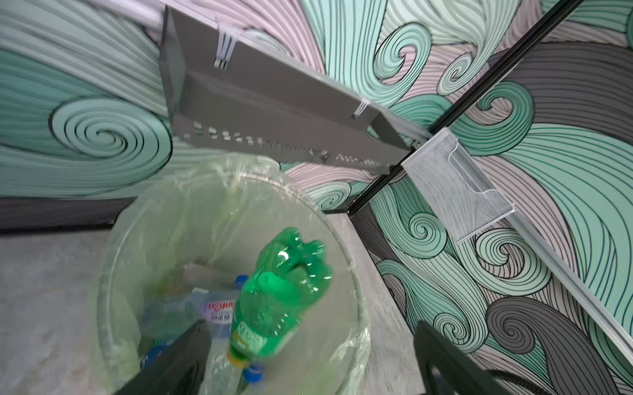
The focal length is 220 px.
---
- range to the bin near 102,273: 0.159 metres
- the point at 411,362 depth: 0.635 metres
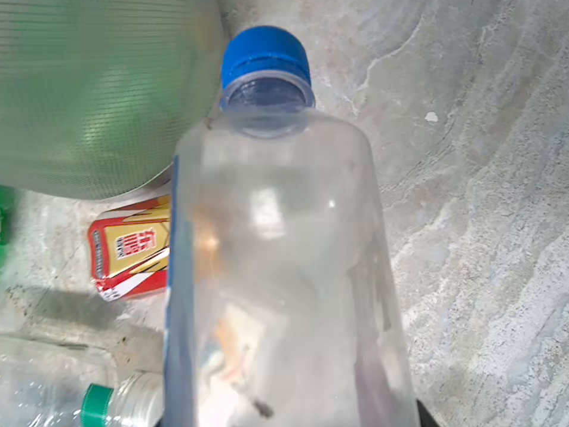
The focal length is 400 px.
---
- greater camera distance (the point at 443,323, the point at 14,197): The point at 14,197
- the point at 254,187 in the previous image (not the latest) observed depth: 0.307 metres
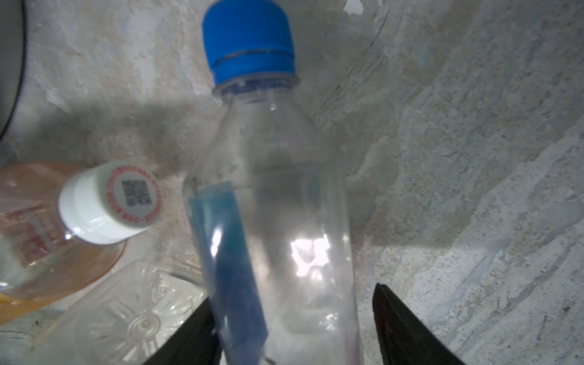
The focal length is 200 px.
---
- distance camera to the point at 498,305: 0.117 metres
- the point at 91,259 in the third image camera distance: 0.092 metres
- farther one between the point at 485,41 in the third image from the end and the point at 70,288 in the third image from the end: The point at 485,41 in the third image from the end
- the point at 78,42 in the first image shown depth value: 0.242 metres
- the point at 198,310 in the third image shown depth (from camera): 0.077 metres
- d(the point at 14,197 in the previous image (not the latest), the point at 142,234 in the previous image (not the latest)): 0.195 metres
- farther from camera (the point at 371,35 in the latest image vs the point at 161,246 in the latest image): The point at 161,246 in the latest image
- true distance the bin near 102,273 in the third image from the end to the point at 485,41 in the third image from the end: 0.771 metres
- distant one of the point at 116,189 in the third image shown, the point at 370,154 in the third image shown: The point at 370,154 in the third image shown
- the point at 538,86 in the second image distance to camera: 0.266 metres
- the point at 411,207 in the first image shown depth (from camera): 0.770 metres
